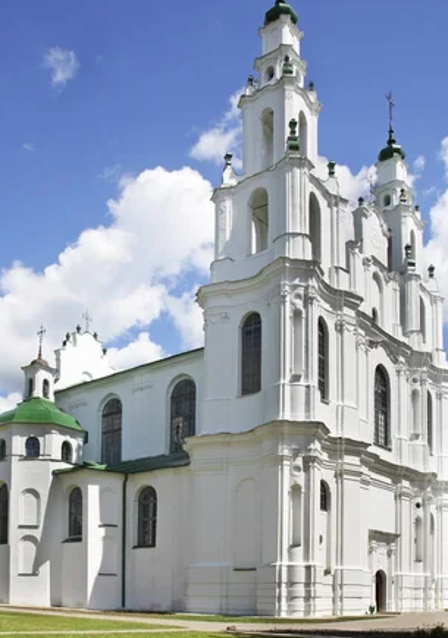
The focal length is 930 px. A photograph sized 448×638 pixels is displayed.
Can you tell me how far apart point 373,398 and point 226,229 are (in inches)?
437

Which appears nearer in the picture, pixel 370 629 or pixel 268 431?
pixel 370 629

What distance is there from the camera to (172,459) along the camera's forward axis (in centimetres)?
4346

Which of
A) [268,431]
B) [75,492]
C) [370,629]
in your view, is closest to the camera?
[370,629]

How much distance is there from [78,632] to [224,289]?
20310 millimetres

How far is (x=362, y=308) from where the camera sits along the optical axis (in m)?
46.1

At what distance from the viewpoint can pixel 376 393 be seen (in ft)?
153

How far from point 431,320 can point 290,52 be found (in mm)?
18408

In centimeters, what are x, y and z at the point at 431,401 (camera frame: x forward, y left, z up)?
(5232, -1159, -460)

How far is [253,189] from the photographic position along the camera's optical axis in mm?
42180

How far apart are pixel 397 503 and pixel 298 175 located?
1779 centimetres

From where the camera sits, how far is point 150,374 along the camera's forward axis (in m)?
47.4

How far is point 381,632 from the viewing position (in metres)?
24.3

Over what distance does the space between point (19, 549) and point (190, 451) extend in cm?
1032

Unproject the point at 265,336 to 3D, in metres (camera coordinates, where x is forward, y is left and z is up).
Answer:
(38.78, -1.71, -0.73)

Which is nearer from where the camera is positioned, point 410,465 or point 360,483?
point 360,483

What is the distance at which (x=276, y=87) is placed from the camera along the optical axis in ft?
141

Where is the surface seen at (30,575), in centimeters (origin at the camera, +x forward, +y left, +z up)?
(4286, 895, -1186)

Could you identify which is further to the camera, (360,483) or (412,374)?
(412,374)

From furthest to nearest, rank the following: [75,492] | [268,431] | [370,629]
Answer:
[75,492]
[268,431]
[370,629]

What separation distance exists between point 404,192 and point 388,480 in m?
17.8

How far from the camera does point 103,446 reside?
49.9m

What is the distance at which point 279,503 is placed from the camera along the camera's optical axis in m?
36.1
